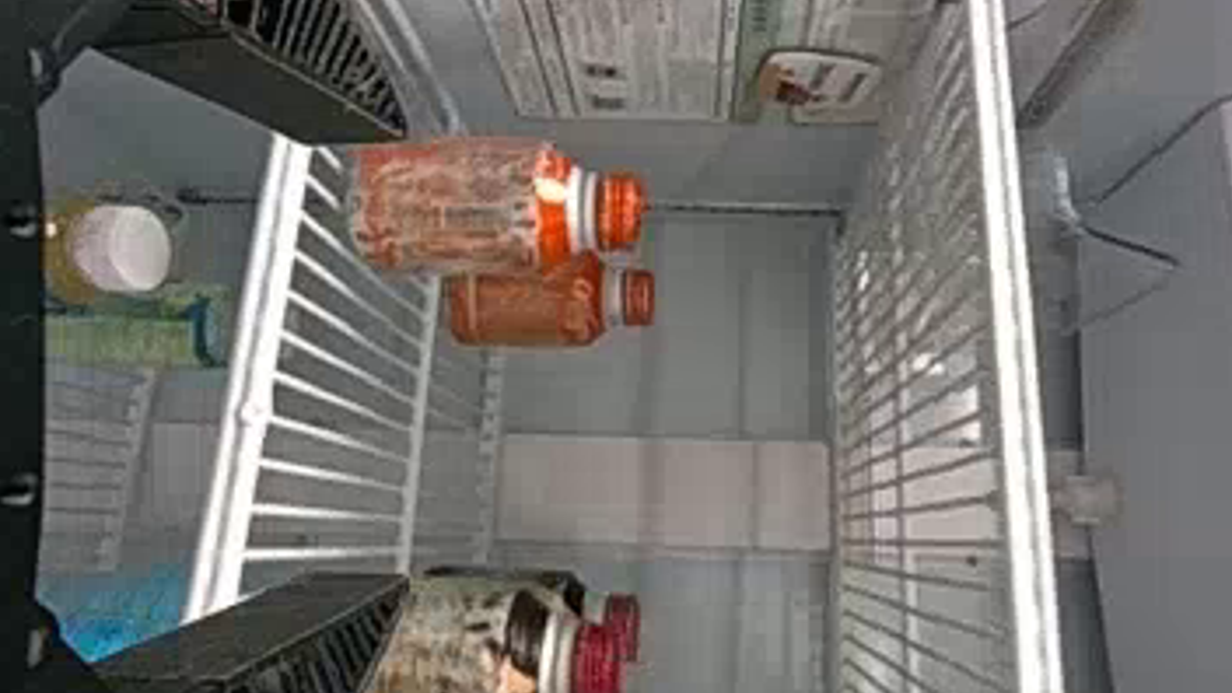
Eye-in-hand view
Does the bottle located at (463, 204) measure wider than 10 centimetres across? Format: JSON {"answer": false}
length the bottle located at (463, 204) please
Use cm. Format: JSON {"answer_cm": 13.1}
What's the z-distance of the bottle located at (463, 204) from the camera in cm? Format: JSON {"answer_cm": 33.7}
